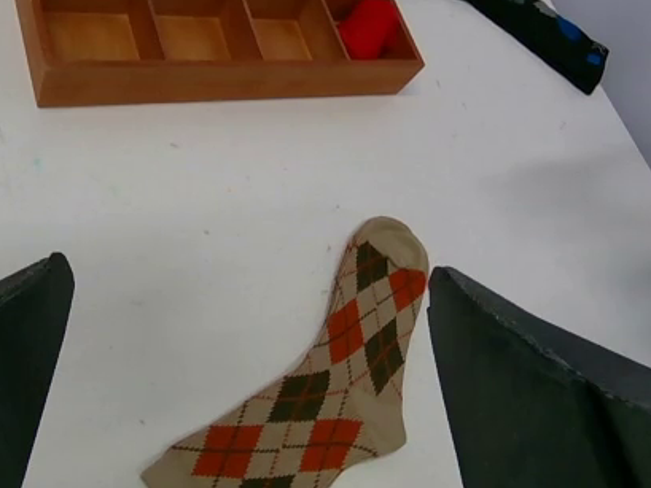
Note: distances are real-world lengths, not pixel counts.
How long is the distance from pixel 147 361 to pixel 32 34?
243mm

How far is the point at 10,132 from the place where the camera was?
16.30 inches

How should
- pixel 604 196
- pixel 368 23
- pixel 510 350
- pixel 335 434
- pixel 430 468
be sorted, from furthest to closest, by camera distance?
pixel 604 196 > pixel 368 23 > pixel 430 468 > pixel 335 434 > pixel 510 350

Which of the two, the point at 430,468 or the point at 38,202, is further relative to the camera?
the point at 430,468

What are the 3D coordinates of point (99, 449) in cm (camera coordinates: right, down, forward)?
(-13.6, 12.3, 37.0)

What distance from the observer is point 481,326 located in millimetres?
116

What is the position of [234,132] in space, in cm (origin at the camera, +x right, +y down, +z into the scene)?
(-7.5, -9.2, 50.7)

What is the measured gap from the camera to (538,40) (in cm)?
77.5

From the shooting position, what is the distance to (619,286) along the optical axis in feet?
2.204

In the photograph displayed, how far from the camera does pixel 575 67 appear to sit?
785 millimetres

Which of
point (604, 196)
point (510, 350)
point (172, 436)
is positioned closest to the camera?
point (510, 350)

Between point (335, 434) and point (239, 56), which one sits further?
point (239, 56)

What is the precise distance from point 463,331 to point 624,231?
2.174ft

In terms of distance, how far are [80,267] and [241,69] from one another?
197 mm

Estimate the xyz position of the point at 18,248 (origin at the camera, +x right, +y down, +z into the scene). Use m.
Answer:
(-0.199, 0.003, 0.389)

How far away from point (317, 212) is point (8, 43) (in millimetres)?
273

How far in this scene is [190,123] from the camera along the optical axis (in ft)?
1.609

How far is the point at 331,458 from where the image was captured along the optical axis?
0.434m

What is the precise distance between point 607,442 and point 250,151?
453 mm

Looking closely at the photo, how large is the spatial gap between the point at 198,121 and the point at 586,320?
1.359ft

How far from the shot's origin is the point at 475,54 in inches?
28.14

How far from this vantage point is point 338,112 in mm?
574
